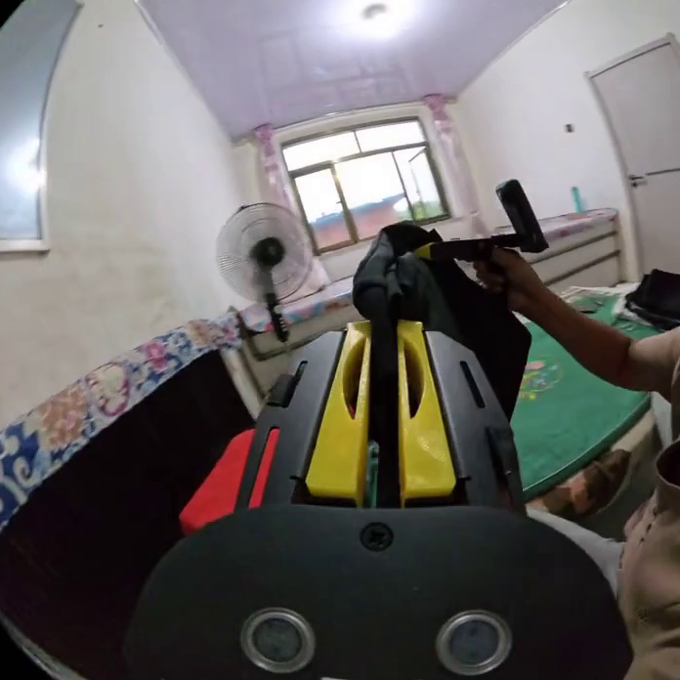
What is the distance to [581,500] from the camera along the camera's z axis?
45.7 cm

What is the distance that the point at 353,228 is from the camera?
143.87 inches

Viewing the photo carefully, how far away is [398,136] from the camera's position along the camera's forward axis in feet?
10.95

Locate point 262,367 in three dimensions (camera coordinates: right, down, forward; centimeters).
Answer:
(-59.4, 21.1, 207.0)

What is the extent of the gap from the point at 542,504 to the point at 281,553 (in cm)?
78.6

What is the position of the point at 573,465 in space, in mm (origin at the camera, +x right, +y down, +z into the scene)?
(619, 359, 525)

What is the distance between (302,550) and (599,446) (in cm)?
91.0

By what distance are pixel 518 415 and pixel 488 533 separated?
3.181 ft

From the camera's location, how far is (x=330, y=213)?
359.7 cm

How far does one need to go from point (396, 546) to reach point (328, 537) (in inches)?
0.55

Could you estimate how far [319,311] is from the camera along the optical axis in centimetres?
196.0

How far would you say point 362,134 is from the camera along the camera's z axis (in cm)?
330.6

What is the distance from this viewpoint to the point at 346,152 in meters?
3.37

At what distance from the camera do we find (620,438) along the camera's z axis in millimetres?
506

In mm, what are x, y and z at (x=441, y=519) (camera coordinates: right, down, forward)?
(20, 39, 49)

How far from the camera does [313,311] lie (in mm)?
1958
